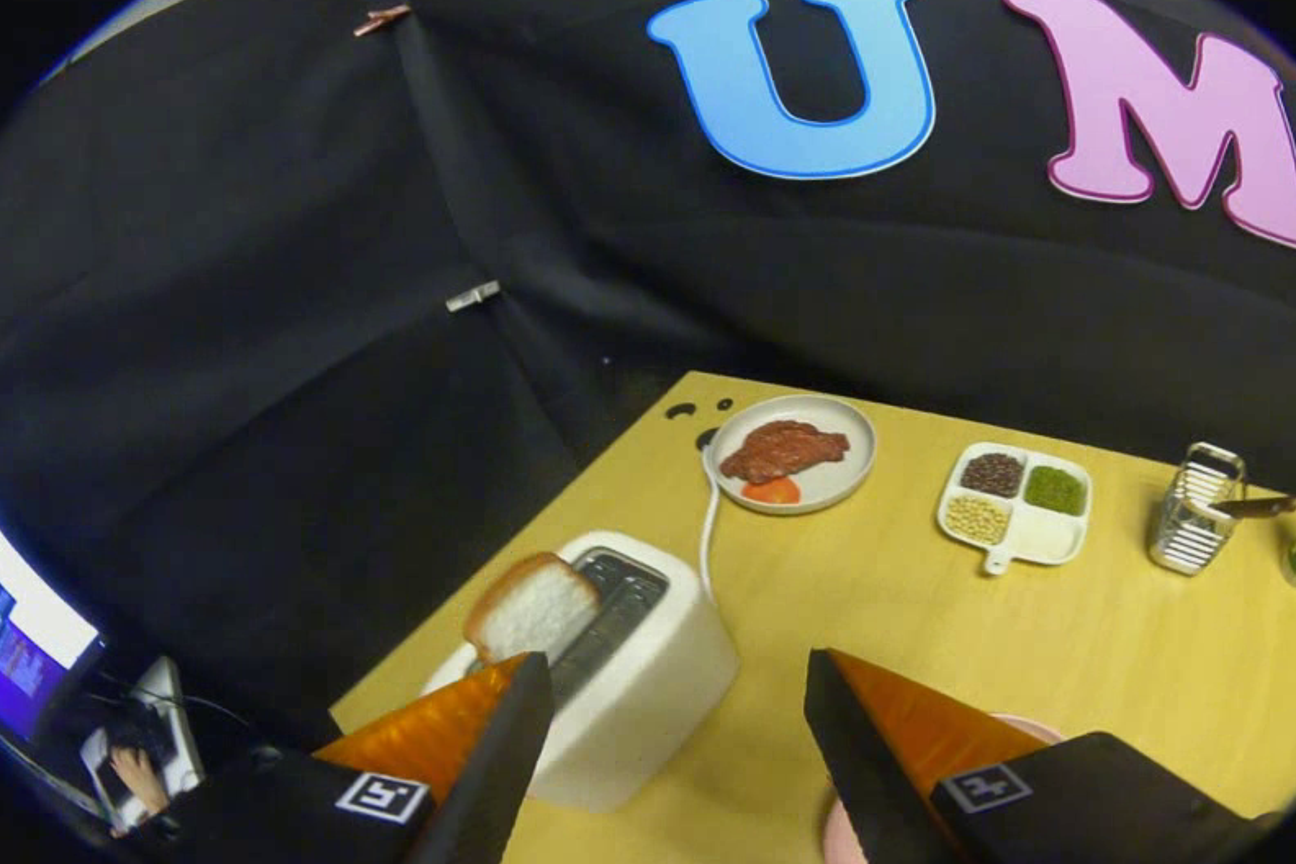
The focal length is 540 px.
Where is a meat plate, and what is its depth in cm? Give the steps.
Pixel: (832, 414)
Edges: (702, 454), (874, 454)
Size in the image = 874 - 702 = 172 px
Real size ≈ 21.2 cm
Distance from the camera = focal length * real size / size in the image = 540 * 21.2 / 172 = 66.6 cm
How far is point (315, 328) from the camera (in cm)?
65.7
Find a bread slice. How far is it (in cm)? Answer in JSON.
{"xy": [540, 603], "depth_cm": 30.7}
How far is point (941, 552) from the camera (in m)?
0.48
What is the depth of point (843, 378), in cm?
74.9
